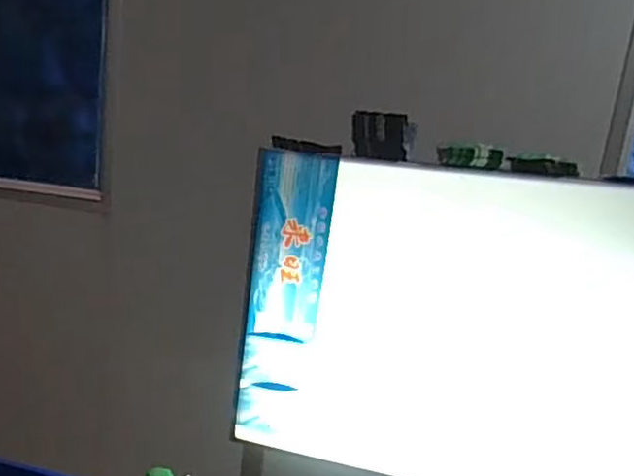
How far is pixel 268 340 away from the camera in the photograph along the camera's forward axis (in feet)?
3.442

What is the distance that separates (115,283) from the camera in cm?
159.2

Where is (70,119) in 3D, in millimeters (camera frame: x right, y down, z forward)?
(-757, -361, 1921)

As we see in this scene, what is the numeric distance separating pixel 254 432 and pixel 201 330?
56.3 centimetres

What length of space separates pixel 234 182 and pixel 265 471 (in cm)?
69.0

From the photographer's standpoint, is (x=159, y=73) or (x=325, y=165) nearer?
(x=325, y=165)

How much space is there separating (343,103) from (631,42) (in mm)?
553

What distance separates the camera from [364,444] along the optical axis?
113.2cm

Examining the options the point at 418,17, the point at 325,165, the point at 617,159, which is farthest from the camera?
the point at 418,17

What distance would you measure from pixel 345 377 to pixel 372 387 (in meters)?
0.052

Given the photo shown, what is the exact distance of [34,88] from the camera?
1.948 metres

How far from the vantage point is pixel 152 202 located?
1.564 metres

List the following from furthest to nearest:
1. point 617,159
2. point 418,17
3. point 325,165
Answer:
point 418,17, point 617,159, point 325,165

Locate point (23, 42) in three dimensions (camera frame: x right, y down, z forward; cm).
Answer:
(-89.2, -58.9, 191.2)

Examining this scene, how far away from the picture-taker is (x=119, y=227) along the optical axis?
156.6 cm

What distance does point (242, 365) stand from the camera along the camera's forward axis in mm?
1067

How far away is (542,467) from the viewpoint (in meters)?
1.074

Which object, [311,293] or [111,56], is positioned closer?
[311,293]

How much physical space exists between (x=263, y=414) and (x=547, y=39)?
0.888 meters

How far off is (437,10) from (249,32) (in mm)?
409

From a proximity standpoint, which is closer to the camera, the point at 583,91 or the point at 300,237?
the point at 300,237

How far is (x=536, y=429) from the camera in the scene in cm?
108.1

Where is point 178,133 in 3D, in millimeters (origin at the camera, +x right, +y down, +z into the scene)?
(-337, -246, 1532)
